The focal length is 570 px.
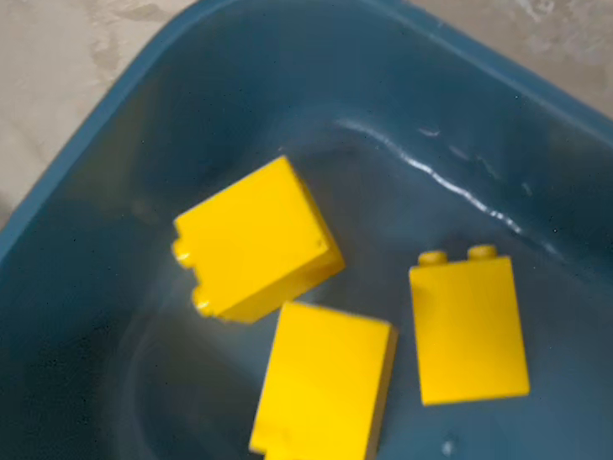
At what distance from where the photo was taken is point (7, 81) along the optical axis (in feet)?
0.823

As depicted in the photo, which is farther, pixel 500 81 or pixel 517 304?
pixel 517 304

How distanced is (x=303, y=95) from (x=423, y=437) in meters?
0.112

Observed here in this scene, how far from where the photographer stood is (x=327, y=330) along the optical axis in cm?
16.3

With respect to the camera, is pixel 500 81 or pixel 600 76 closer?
pixel 500 81

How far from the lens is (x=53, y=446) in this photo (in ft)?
0.584

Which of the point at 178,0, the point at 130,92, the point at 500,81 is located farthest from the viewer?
the point at 178,0

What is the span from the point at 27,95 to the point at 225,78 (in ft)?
0.373

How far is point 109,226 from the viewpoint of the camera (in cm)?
17.8

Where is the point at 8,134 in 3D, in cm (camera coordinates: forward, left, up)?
(24.5, 11.8, 3.6)

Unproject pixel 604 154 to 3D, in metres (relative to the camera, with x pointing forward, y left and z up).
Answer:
(0.124, -0.070, 0.017)

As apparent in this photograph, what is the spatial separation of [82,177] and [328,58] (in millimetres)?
76

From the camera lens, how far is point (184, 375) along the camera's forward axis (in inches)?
7.94

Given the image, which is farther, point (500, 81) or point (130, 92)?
point (130, 92)

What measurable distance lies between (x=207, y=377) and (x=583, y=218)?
0.429 ft

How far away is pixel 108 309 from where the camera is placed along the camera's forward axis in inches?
7.68

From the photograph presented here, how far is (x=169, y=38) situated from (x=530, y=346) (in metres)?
0.138

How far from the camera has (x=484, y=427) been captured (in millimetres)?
176

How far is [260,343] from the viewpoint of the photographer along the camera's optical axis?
0.652 feet

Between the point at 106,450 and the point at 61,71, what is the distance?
141 millimetres

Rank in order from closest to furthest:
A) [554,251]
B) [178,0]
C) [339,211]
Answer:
[554,251] < [339,211] < [178,0]

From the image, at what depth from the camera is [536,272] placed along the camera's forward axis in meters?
0.180

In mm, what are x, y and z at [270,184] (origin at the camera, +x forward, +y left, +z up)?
(176, 10, 13)
